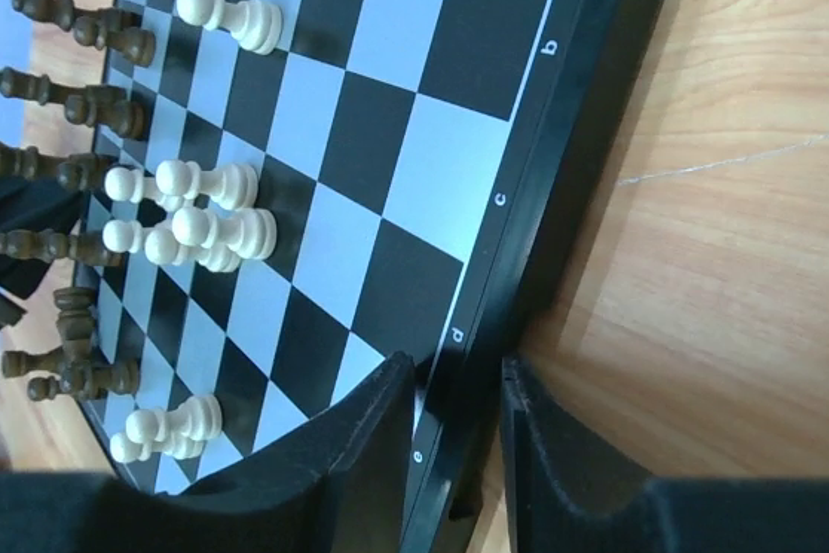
the black-and-white checked board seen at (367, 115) side-to-side offset from the jaws = 0.9 inches left
the black-and-white checked board offset from the fingertips along pointing direction = 2.4 inches
